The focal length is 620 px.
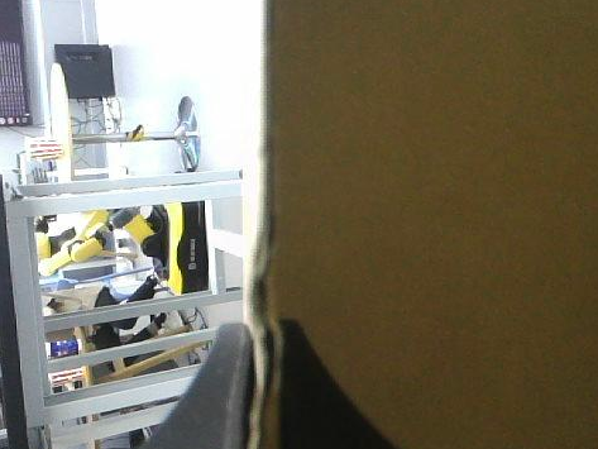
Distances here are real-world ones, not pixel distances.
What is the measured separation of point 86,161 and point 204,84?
247.1 centimetres

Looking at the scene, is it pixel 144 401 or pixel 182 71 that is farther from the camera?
pixel 182 71

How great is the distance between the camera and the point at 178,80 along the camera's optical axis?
367.8 centimetres

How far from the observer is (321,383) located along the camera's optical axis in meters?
0.09

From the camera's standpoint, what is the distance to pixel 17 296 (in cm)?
173.0

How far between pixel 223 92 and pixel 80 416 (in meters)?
1.71

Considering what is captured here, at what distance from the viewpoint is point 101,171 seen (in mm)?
5300

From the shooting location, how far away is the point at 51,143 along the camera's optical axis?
3592 millimetres

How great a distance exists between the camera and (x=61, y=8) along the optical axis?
5.31 metres

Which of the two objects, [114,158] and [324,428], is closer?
[324,428]

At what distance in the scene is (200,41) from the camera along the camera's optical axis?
10.737 ft

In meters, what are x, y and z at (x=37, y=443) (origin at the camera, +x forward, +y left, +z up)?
(1.777, 0.748, -0.626)

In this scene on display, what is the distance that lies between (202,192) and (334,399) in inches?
76.13

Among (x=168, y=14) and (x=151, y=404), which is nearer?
(x=151, y=404)

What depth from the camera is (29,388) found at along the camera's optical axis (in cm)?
176.6

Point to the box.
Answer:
[463, 185]

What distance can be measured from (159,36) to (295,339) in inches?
163.44

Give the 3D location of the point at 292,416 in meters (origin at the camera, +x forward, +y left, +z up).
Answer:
(0.085, 0.001, -0.026)
